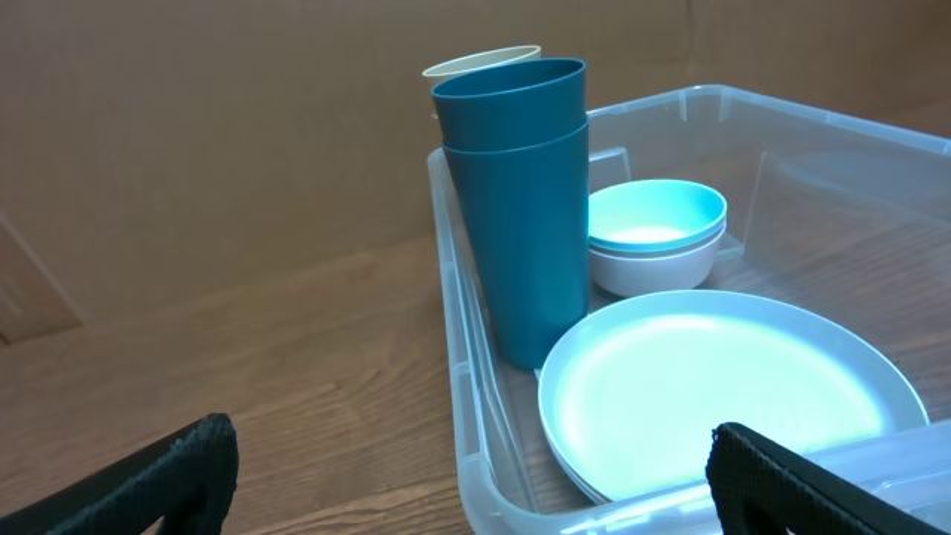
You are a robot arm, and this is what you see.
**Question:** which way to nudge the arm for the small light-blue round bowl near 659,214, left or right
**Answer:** Right

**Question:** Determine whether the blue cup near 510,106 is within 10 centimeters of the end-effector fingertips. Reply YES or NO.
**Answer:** NO

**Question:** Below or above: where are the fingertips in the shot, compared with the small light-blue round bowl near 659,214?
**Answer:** Below

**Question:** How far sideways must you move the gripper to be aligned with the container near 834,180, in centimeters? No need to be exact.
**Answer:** Right: 24 centimeters

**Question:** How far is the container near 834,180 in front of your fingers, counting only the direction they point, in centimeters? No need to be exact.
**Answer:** Approx. 25 centimeters

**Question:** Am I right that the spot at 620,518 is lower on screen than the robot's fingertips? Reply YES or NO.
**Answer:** YES

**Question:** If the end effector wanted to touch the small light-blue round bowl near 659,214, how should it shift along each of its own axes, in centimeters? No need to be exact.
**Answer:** Right: 16 centimeters; down: 8 centimeters; forward: 34 centimeters

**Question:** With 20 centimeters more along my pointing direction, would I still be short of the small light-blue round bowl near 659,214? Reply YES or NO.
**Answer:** YES

